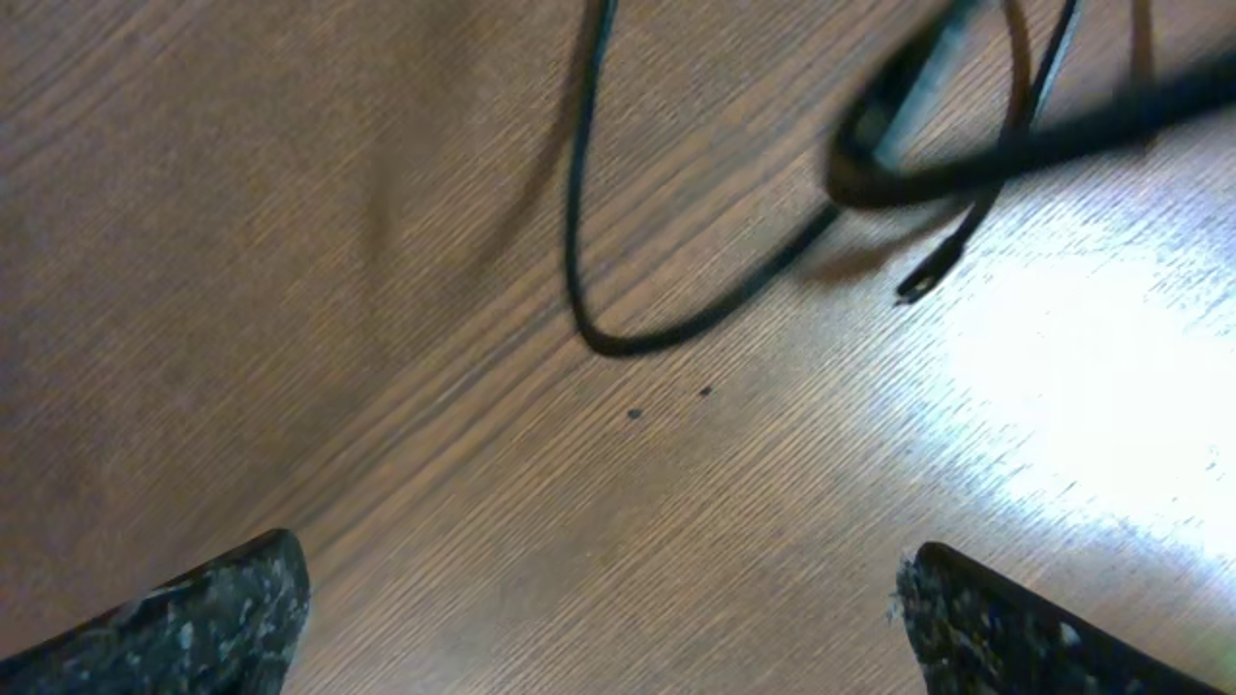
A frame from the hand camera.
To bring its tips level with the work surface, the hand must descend 13 cm.
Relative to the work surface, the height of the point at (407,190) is 0 cm.
